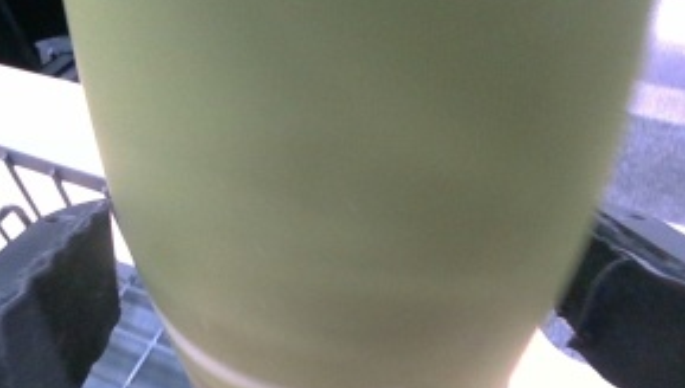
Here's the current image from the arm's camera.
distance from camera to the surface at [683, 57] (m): 1.76
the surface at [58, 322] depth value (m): 0.07
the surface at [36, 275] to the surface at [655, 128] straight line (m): 1.74
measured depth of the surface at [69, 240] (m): 0.07
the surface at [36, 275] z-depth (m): 0.06
